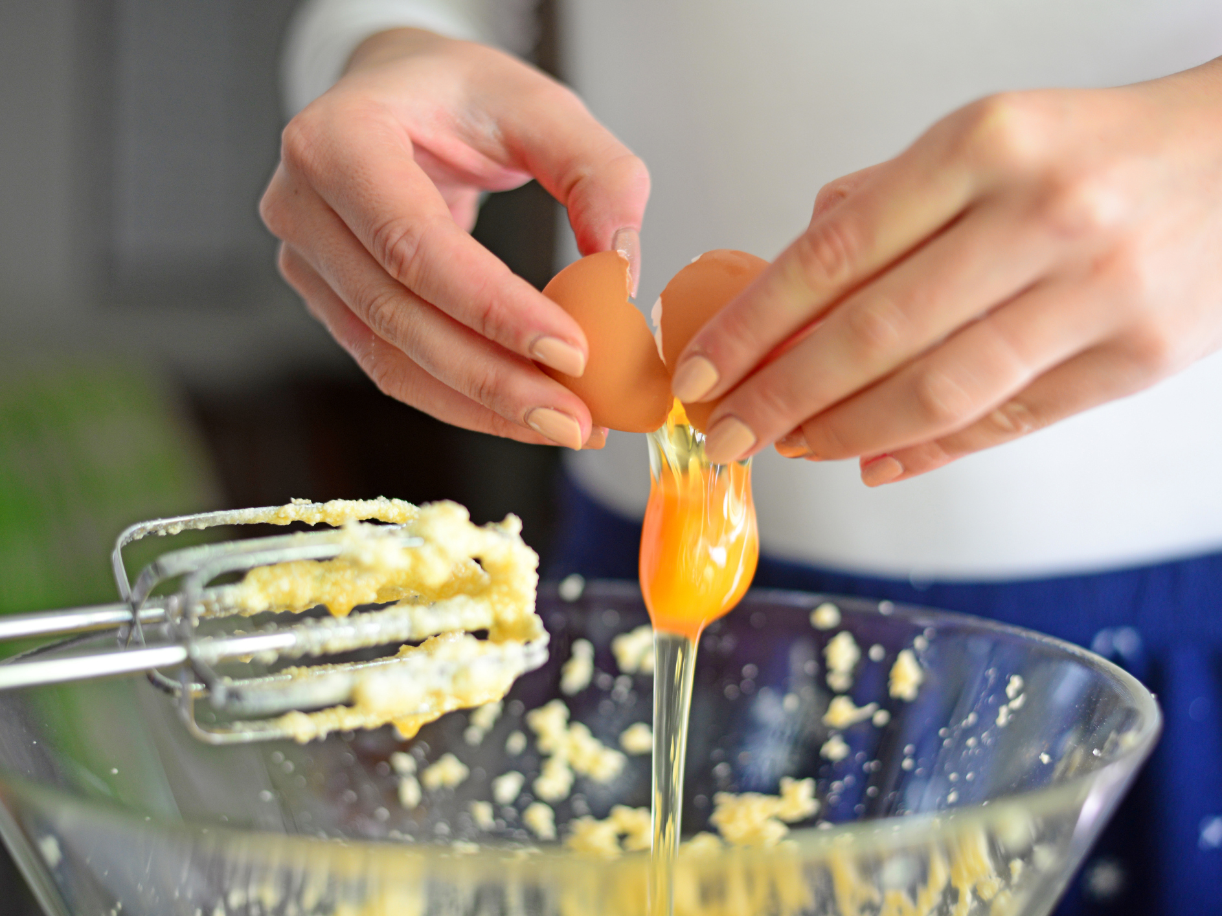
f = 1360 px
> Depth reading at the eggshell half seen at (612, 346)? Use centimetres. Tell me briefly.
Roughly 31.1 cm.
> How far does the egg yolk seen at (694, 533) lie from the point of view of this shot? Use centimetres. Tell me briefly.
Roughly 32.2 cm from the viewpoint.
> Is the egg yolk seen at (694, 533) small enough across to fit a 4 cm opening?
Yes
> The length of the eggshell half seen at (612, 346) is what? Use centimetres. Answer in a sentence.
It's about 4.2 cm long.
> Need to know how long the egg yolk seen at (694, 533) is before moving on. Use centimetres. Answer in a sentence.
That's around 5.5 cm.
